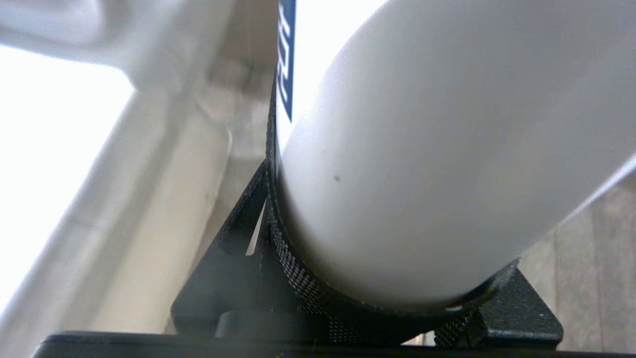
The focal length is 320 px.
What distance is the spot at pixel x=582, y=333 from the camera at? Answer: Approximately 50.1 cm.
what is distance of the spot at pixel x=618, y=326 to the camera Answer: Depth: 52.7 cm.
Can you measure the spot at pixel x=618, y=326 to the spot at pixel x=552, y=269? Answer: The distance is about 13.0 cm.
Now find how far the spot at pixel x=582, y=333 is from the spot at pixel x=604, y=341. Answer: Straight line: 3.5 cm.
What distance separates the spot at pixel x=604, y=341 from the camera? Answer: Roughly 50.2 cm from the viewpoint.
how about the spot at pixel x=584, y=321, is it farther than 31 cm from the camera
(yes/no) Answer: Yes
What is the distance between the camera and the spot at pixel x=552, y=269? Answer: Roughly 54.0 cm from the viewpoint.
